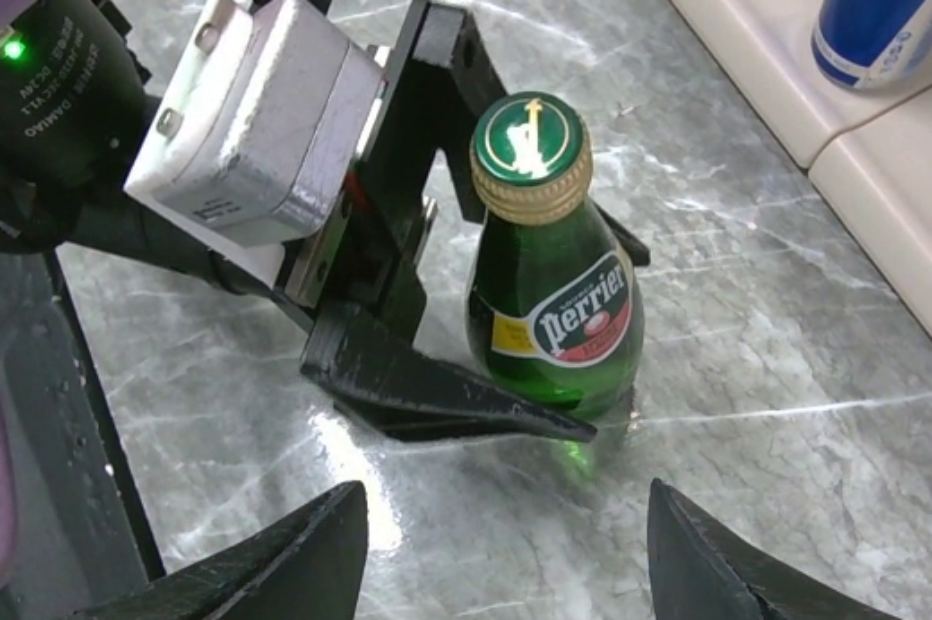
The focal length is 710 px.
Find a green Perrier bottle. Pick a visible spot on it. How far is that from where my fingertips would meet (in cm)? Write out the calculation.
Where the fingertips would meet: pixel (502, 501), depth: about 14.9 cm
Green Perrier bottle: pixel (556, 323), depth: about 21.0 cm
Ahead = object depth - fingertip depth = 21.0 - 14.9 = 6.1 cm
Right of the fingertips: about 1.4 cm
Down from the fingertips: about -4.5 cm
Total distance = sqrt(ahead^2 + right^2 + down^2) = sqrt(6.1^2 + 1.4^2 + (-4.5)^2) = 7.7 cm
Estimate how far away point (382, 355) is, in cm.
20.1
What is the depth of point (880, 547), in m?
0.31
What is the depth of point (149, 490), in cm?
34.8
